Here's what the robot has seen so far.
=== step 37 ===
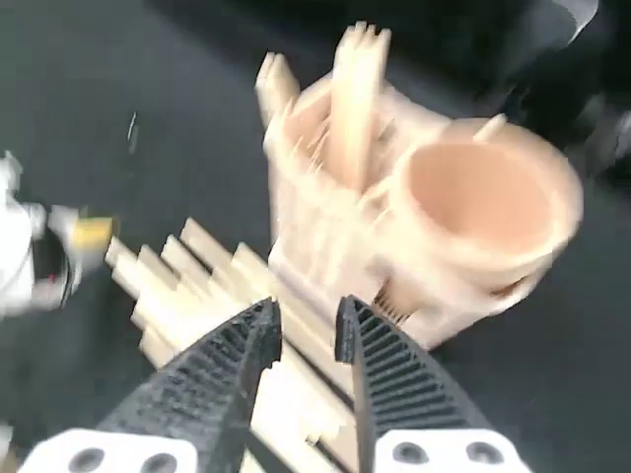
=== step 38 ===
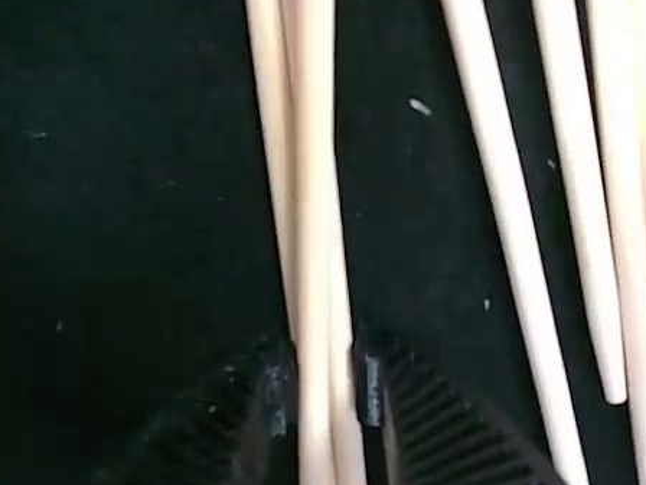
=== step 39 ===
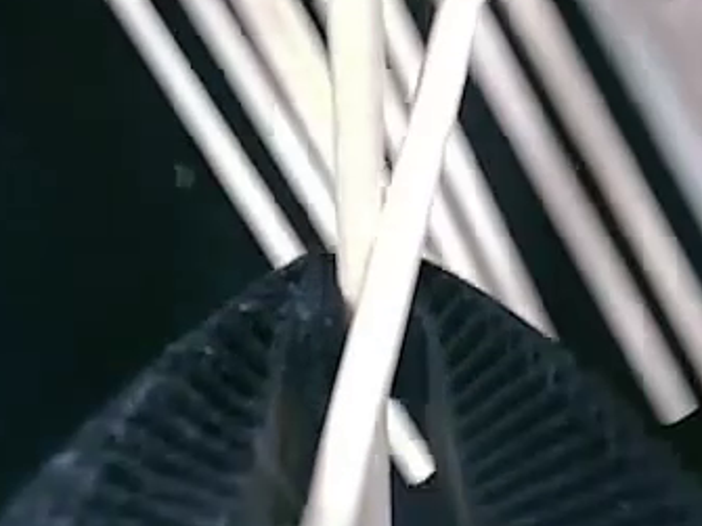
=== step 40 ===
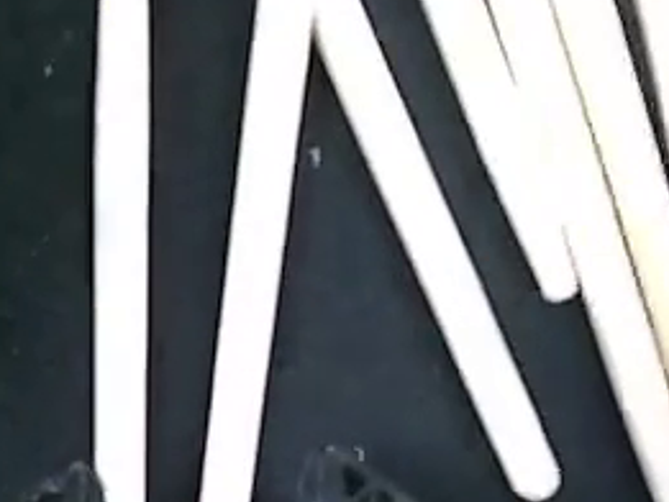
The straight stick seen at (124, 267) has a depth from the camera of 13 centimeters.
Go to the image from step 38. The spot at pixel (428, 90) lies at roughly 10 centimeters from the camera.
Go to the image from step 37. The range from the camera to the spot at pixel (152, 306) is 34 centimeters.
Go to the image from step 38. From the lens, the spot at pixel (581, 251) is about 11 centimeters away.
